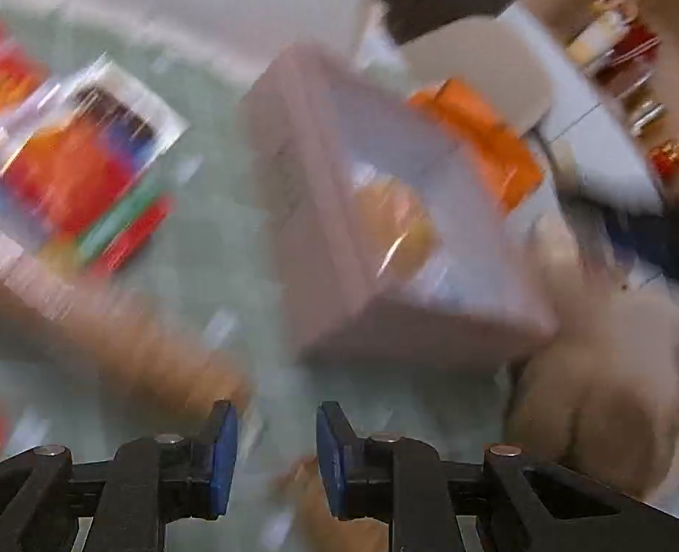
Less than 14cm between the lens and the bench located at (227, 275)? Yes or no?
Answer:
no
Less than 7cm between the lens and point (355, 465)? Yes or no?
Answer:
no
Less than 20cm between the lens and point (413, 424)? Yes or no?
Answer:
no
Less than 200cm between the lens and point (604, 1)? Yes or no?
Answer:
yes
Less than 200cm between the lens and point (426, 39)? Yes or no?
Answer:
yes
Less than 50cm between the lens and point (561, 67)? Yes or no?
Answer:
no
